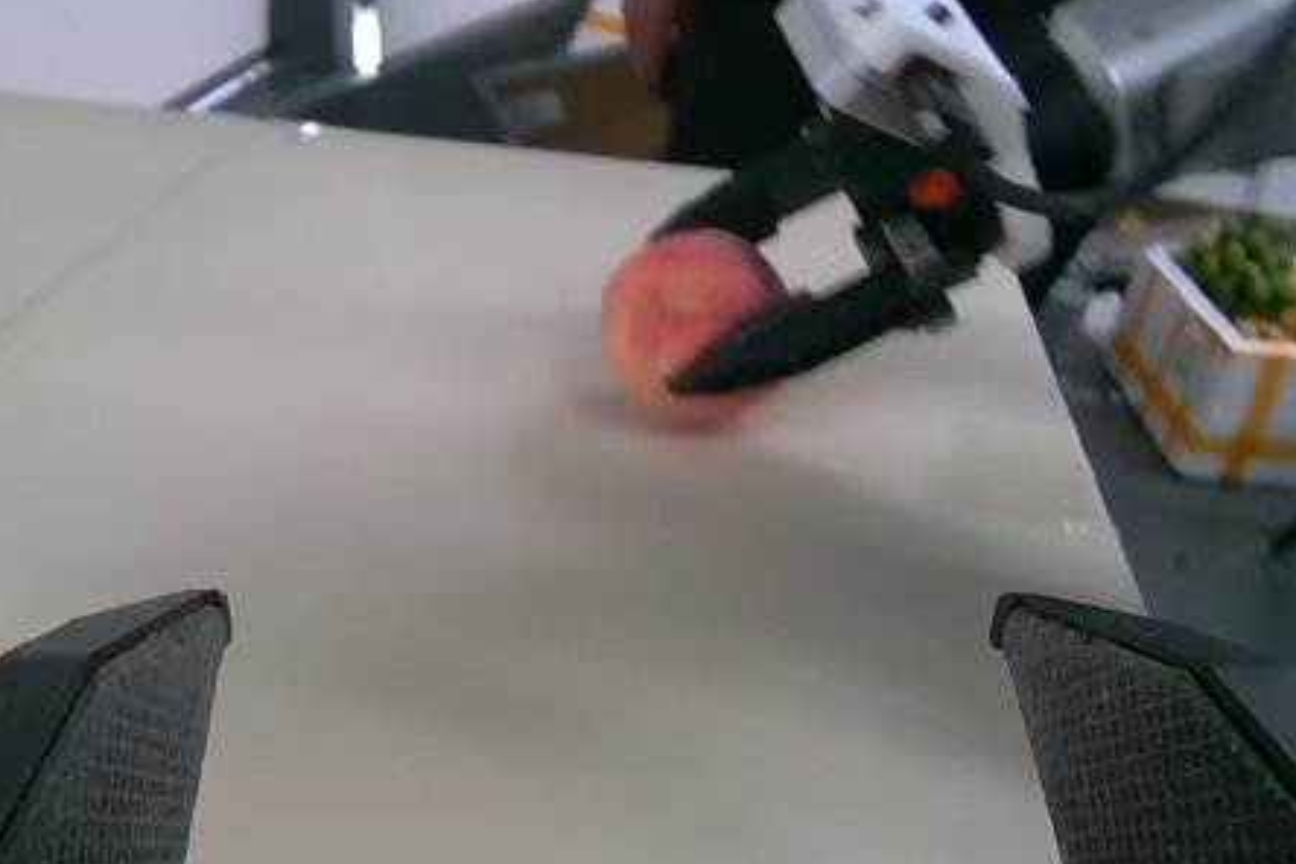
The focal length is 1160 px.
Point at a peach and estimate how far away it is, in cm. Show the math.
Position in the image: (684, 316)
Edges: (663, 417), (706, 233)
Size in pixels = √((706 − 663)² + (417 − 233)²) = 189 px
Physical size ≈ 5.9 cm
Distance from the camera = focal length × physical size / size in pixels = 1160 × 5.9 / 189 = 36.2 cm
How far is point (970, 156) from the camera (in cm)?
29.3
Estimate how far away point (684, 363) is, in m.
0.363
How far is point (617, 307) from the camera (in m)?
0.375
